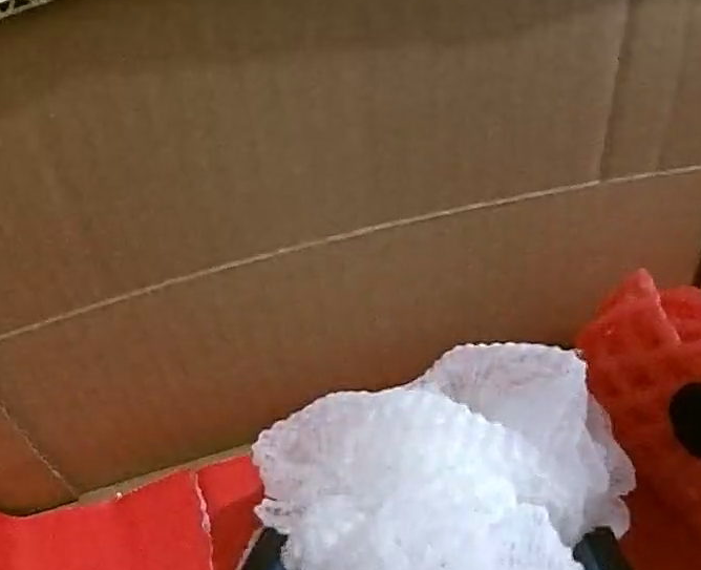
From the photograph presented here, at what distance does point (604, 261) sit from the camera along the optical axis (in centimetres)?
17.9

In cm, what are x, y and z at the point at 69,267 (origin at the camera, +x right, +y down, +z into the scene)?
(-6.1, -0.5, 13.0)

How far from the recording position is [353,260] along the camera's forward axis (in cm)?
15.4

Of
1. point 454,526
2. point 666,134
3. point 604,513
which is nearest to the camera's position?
point 454,526

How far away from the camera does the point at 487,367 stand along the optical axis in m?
0.126

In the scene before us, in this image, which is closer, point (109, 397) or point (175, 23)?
point (175, 23)

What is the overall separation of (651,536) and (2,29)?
0.196 metres

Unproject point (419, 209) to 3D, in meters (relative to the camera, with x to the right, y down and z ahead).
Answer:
(0.016, -0.018, 0.148)

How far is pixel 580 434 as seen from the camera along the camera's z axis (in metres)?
0.118

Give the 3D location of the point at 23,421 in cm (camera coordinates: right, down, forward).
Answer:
(-8.8, 3.3, 15.4)

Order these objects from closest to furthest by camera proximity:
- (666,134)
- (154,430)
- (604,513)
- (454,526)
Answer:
1. (454,526)
2. (604,513)
3. (666,134)
4. (154,430)

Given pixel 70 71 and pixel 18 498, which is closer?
pixel 70 71

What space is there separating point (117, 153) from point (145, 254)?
0.083 ft

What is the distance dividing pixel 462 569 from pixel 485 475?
1.9 cm

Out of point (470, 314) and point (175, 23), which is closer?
point (175, 23)

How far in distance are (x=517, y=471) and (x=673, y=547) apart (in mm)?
88

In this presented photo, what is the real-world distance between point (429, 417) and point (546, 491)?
25 millimetres

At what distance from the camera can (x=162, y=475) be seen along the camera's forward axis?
0.604ft

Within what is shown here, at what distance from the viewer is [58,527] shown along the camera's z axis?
0.173 metres

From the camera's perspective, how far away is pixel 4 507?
0.559 feet

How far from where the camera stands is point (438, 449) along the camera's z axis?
10.6 centimetres

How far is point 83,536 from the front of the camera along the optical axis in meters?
0.171

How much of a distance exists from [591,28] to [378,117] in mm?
51
